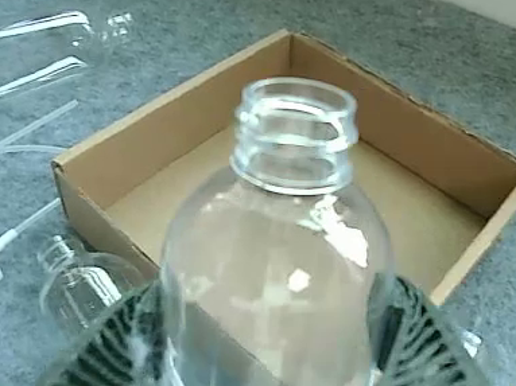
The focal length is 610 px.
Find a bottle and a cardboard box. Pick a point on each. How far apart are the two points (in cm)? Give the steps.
Bottle: pixel (276, 257), depth ≈ 9.9 cm
Cardboard box: pixel (443, 188), depth ≈ 31.6 cm
Gap in the image plane ≈ 8.4 cm
Depth gap = 31.6 − 9.9 = 21.7 cm
Distance = √(gap in the image plane² + depth gap²) = √(8.4² + 21.7²) = 23.3 cm
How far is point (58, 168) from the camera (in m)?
0.250
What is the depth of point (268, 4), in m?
0.422
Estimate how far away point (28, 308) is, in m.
0.250
